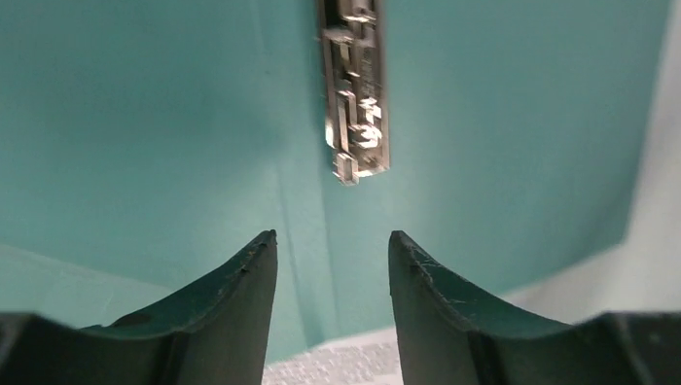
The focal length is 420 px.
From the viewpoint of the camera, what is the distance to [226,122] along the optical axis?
18.4cm

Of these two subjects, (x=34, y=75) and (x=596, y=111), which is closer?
(x=34, y=75)

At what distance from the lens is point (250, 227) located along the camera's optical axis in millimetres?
206

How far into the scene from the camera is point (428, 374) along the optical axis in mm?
89

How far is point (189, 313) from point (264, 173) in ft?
0.404

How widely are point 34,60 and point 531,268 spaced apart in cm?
29.8

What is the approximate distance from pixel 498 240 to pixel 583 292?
108 mm

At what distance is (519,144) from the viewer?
246mm

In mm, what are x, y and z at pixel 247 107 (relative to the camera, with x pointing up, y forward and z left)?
(38, 185, 41)

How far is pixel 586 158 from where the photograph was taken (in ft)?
0.883

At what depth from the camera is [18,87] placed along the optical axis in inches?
6.03

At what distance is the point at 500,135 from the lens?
9.39 inches

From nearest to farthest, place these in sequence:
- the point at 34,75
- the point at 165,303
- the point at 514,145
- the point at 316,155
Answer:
the point at 165,303 → the point at 34,75 → the point at 316,155 → the point at 514,145

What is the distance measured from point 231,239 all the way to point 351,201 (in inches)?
2.52

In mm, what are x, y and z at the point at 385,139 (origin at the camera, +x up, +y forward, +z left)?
(27, 210, -22)

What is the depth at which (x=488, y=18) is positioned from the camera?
0.689ft

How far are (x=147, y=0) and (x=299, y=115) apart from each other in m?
0.076

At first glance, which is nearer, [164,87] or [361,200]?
[164,87]

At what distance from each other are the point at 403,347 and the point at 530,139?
0.175 metres

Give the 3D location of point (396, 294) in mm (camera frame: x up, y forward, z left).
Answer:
(-33, 135, -18)

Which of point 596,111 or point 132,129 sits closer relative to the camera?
point 132,129

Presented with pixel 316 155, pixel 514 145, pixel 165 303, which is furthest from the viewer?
pixel 514 145

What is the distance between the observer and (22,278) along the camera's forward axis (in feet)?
0.580
